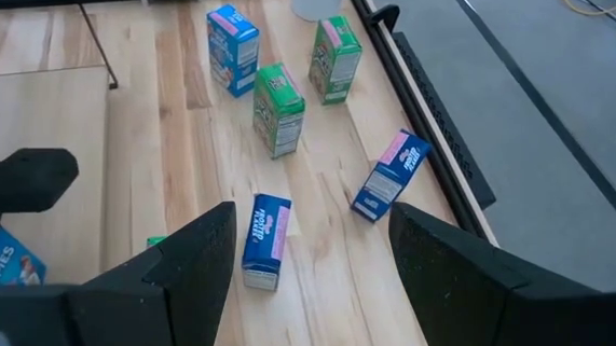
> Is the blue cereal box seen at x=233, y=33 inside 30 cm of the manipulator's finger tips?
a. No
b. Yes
a
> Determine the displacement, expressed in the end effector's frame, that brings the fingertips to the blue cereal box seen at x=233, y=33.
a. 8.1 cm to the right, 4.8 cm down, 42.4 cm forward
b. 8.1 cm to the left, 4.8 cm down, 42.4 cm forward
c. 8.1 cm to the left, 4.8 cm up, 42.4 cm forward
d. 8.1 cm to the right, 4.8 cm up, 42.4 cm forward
c
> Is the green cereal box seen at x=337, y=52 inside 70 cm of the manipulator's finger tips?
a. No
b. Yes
b
